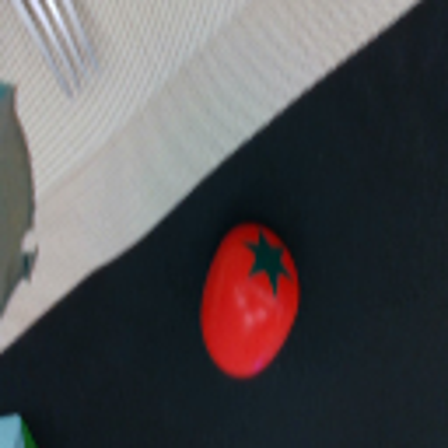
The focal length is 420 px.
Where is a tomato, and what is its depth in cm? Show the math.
Location: (250, 299)
Endpoints: (204, 286), (297, 317)
Size in pixels = sqrt((297 - 204)^2 + (317 - 286)^2) = 98 px
Actual size ≈ 4.8 cm
Depth = focal length * actual size / size in pixels = 420 * 4.8 / 98 = 20.6 cm
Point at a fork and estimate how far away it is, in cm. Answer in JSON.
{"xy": [57, 29], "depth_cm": 17.0}
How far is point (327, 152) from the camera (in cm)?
20.0
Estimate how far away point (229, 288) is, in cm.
20.5
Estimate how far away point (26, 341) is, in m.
0.25
